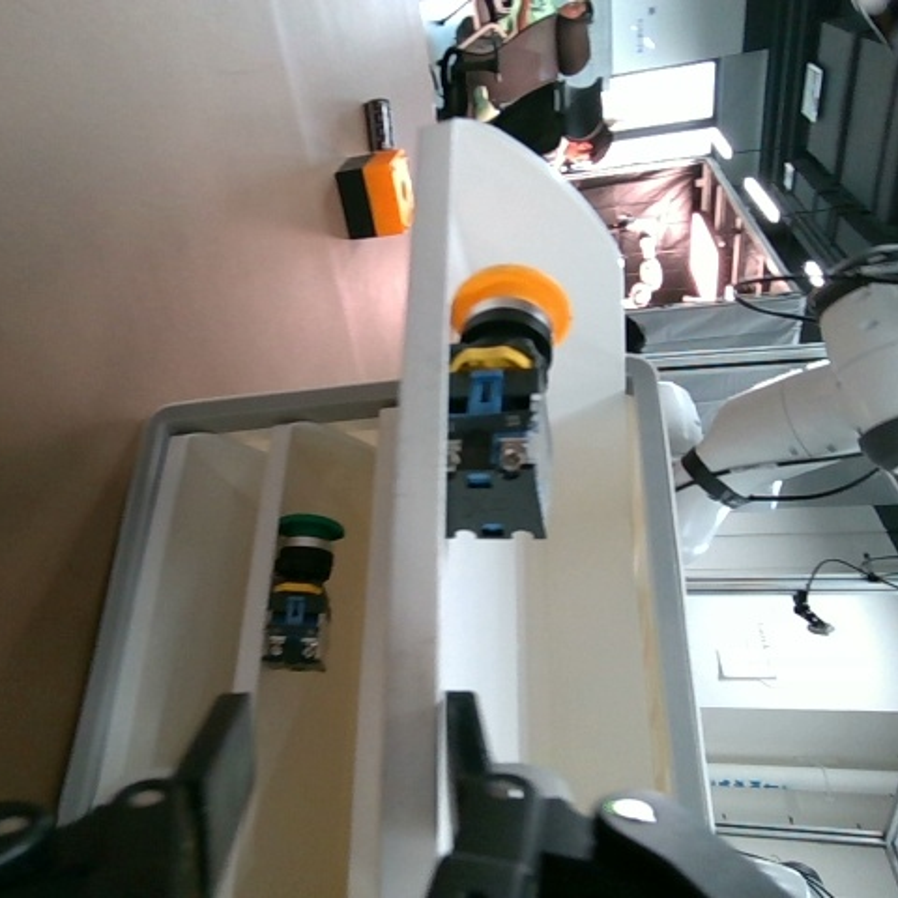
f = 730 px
Q1. What side-to-side motion aligns the claw with the green-capped button at column 300, row 590? I need it in inches. Answer in JSON. Positive means left.
A1. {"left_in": 1.5}

Q2. How much farther forward along the gripper's pointing direction is the green-capped button at column 300, row 590 than the fingertips? I need it in inches. Answer in JSON.
A2. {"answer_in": 7.7}

